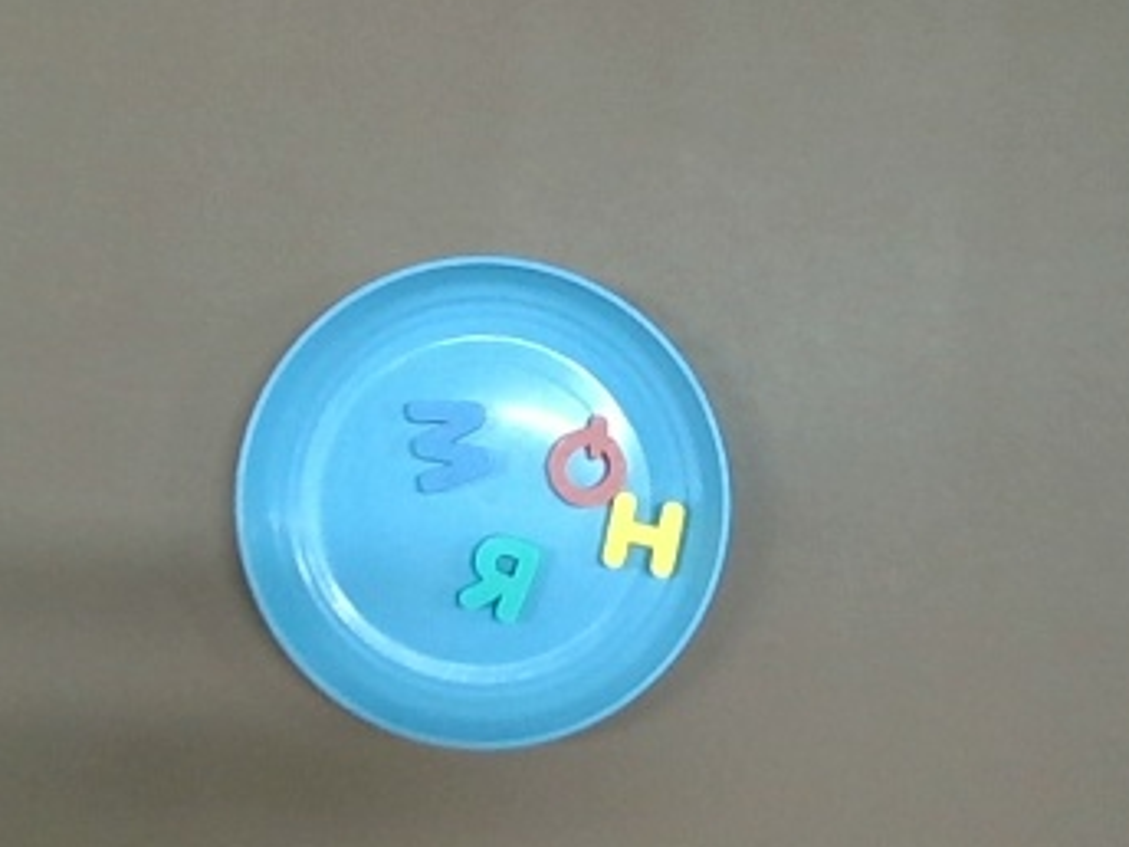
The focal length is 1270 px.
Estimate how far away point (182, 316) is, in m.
0.526
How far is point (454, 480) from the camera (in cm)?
52.5
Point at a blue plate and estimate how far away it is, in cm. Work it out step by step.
Position in the image: (487, 474)
Opposite edges: (237, 503), (730, 503)
Size in the image = 730 − 237 = 493 px
Real size ≈ 19.8 cm
Depth = focal length × real size / size in the image = 1270 × 19.8 / 493 = 51.0 cm
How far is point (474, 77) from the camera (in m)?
0.526
